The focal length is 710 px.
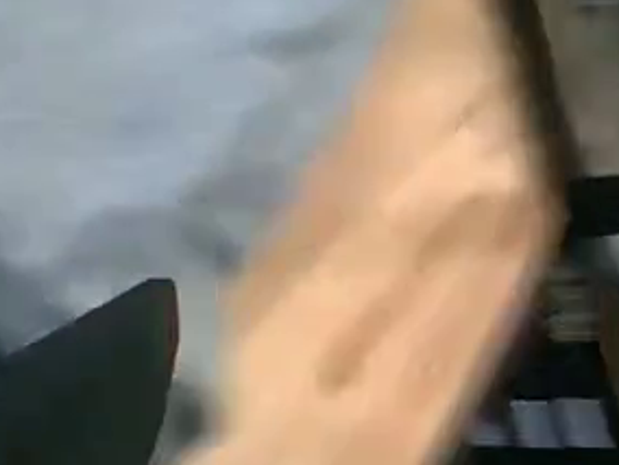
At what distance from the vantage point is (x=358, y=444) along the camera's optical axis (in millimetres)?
258

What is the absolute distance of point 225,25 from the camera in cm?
18.0

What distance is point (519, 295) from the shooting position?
41.4 centimetres

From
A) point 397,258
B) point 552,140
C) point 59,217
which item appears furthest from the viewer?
point 552,140

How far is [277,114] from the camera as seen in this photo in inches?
7.57

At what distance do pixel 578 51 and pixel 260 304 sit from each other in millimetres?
387

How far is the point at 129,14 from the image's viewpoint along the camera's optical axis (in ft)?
0.51

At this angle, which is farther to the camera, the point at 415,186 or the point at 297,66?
the point at 415,186

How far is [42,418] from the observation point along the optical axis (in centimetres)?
6.8

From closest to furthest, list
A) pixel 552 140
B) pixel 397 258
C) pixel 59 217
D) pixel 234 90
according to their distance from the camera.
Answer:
1. pixel 59 217
2. pixel 234 90
3. pixel 397 258
4. pixel 552 140

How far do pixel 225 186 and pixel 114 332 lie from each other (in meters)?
0.09

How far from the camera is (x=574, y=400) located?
555 mm

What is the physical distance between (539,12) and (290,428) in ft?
1.18

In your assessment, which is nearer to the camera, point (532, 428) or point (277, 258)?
point (277, 258)

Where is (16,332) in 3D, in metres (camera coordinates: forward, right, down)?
(0.134, -0.055, 0.019)

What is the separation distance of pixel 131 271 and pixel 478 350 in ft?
0.81

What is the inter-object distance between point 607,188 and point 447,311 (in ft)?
0.74

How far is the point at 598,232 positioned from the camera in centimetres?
49.7

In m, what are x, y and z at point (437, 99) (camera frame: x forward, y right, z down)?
(0.356, 0.065, -0.068)

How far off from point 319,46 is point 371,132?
84mm

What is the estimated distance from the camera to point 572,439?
1.860ft

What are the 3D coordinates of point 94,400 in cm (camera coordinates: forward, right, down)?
(7.9, -2.3, 1.8)
